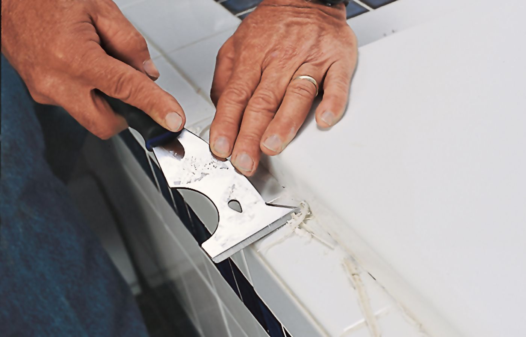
depth reading for the caulk scraper tool: 53.3 cm
estimated depth of the blue tool handle: 57.2 cm
Euclidean the caulk scraper tool near x=209, y=183–the blue tool handle near x=141, y=123: 7.9 cm
depth to the surface at x=13, y=250: 77.5 cm
camera-to-surface at x=493, y=185 distance: 47.1 cm
